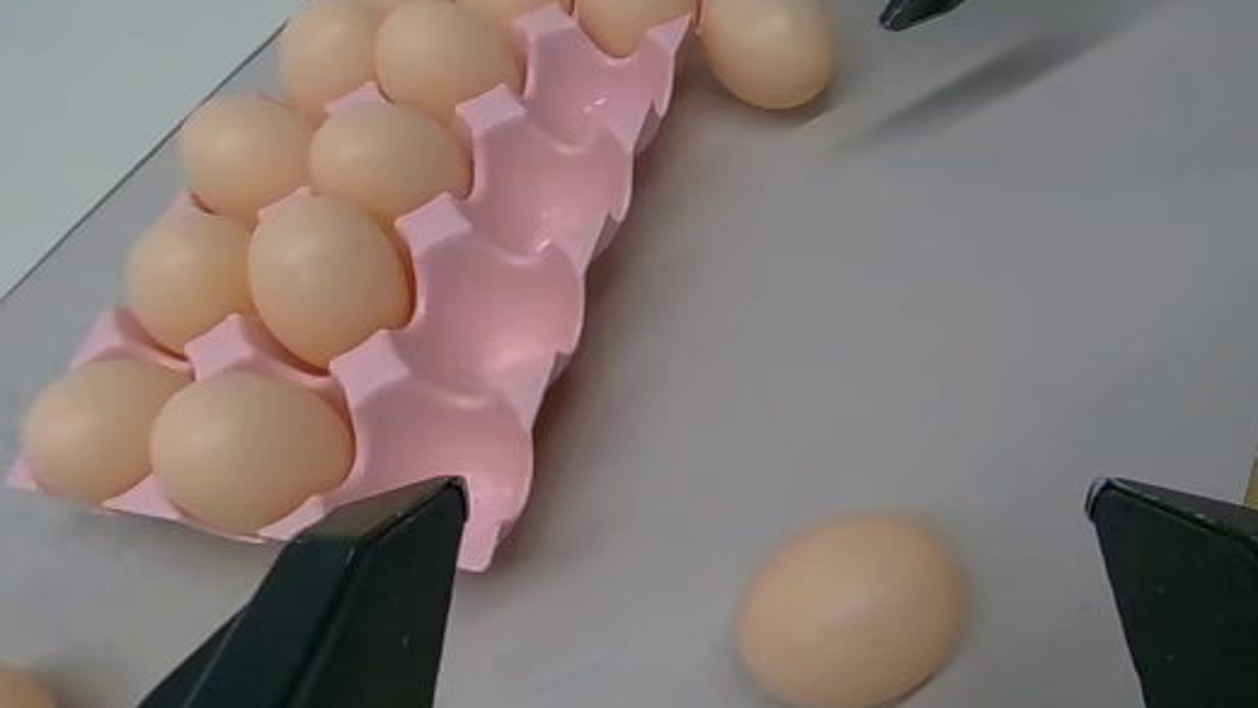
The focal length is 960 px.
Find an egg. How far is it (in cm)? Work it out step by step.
Location: (851, 614)
Edges: (748, 666), (956, 562)
Apparent size = √((956 - 748)² + (666 - 562)²) = 233 px
Actual size ≈ 4.6 cm
Depth = focal length × actual size / apparent size = 960 × 4.6 / 233 = 19.0 cm
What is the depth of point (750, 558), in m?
0.221
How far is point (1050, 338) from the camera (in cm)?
24.2
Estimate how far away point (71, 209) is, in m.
0.337
